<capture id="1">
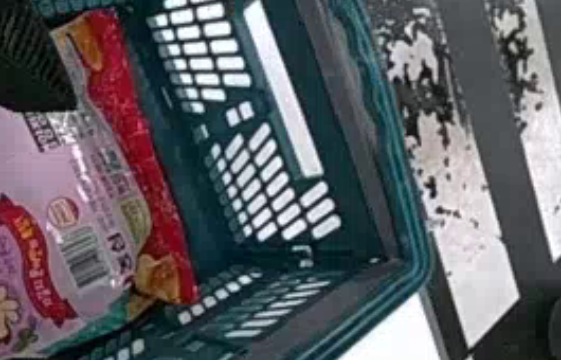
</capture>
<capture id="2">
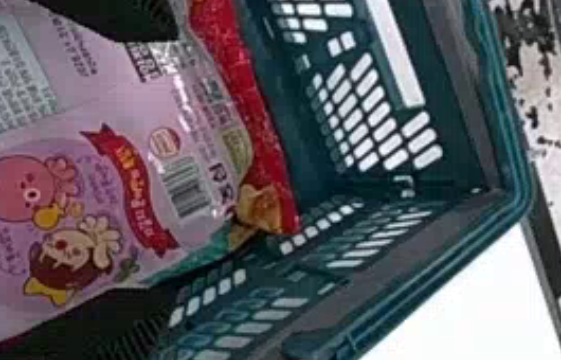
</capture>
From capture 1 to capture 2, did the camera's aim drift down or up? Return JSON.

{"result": "down"}

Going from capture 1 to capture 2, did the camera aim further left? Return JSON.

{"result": "yes"}

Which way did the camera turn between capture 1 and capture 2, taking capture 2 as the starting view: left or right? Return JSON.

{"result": "right"}

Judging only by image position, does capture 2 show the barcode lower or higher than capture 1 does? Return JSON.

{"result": "higher"}

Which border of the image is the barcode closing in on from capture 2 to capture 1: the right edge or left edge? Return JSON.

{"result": "left edge"}

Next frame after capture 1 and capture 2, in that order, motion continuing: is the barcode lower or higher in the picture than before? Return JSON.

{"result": "higher"}

